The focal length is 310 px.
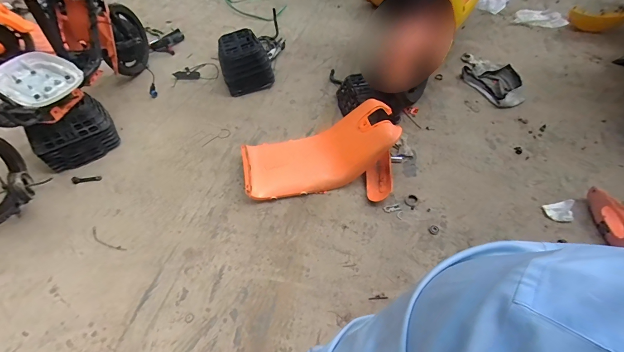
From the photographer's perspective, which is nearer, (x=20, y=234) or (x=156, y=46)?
(x=20, y=234)

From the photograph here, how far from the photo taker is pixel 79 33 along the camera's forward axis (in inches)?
61.16

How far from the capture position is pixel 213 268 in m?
1.13

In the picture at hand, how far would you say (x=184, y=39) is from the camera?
2.08 m

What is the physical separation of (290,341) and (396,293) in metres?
0.38

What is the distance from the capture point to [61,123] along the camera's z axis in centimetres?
132.1

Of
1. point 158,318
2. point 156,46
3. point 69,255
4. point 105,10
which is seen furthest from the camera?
point 156,46

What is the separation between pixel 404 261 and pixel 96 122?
1.45 meters

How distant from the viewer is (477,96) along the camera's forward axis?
162.0 centimetres

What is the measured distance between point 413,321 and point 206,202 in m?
1.17

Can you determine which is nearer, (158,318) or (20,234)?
(158,318)

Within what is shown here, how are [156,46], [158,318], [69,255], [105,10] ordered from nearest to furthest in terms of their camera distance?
[158,318]
[69,255]
[105,10]
[156,46]

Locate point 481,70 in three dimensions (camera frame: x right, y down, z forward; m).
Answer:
(0.937, -0.582, 1.712)

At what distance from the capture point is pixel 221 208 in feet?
4.16

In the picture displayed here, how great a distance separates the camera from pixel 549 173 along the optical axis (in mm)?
1312

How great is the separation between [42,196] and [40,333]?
60.8 cm

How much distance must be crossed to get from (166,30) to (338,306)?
84.60 inches

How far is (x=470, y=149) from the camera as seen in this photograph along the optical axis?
4.611 ft

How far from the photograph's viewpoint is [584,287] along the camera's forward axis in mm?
164

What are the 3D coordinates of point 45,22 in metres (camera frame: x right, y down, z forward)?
(-1.157, -0.667, 1.346)

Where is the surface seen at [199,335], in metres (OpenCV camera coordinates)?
(-0.358, 0.506, 0.982)

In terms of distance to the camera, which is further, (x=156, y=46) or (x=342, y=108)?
(x=156, y=46)

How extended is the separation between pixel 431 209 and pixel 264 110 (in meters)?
0.94
